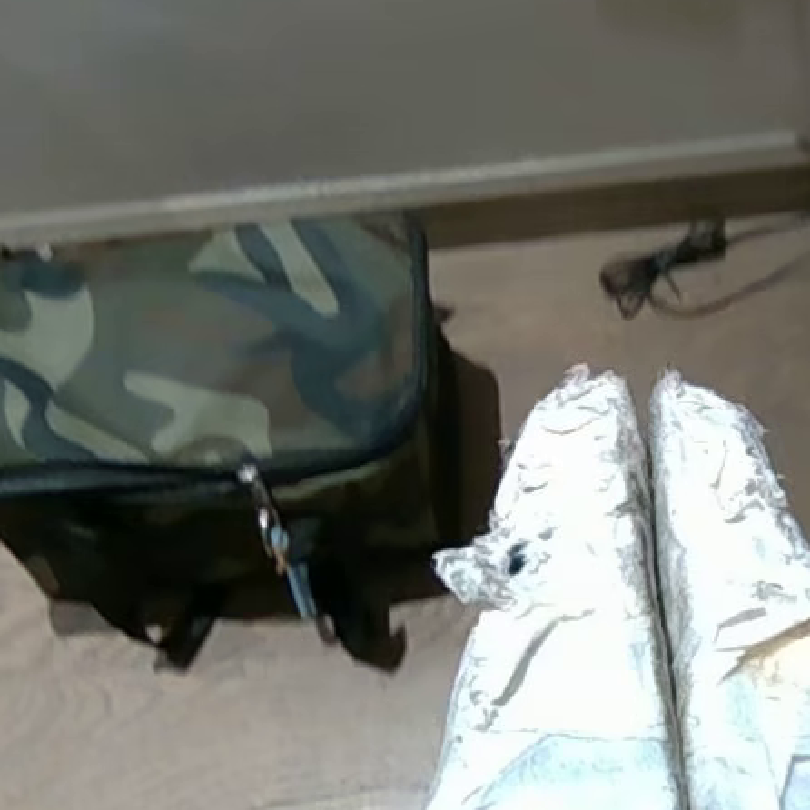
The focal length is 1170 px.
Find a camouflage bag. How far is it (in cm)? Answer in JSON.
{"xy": [182, 424], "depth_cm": 70.3}
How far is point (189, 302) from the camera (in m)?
0.746
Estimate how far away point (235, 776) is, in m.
0.757
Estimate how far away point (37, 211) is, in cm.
94.2
